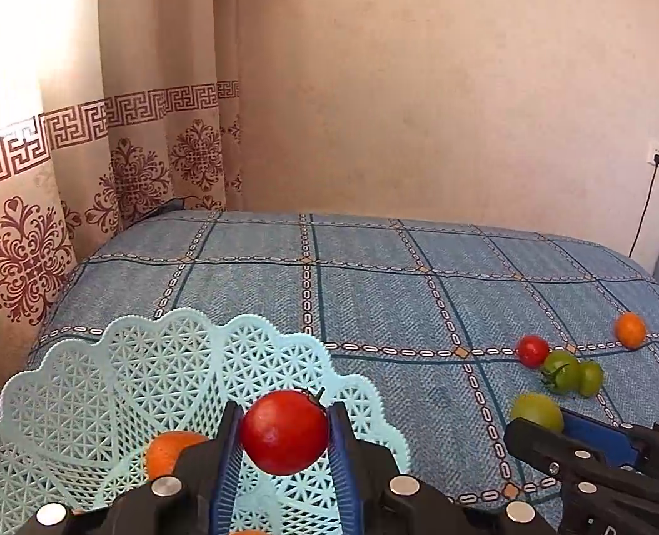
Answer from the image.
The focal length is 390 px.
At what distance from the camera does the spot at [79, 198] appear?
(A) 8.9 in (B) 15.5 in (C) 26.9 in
(B)
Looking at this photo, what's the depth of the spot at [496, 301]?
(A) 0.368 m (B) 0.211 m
(A)
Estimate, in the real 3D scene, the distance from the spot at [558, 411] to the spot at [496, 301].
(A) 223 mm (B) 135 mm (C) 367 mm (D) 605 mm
(A)
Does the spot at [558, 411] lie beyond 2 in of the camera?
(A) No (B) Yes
(B)
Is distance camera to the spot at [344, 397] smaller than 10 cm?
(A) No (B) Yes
(A)
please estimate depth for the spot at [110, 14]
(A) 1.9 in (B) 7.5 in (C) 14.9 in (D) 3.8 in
(C)
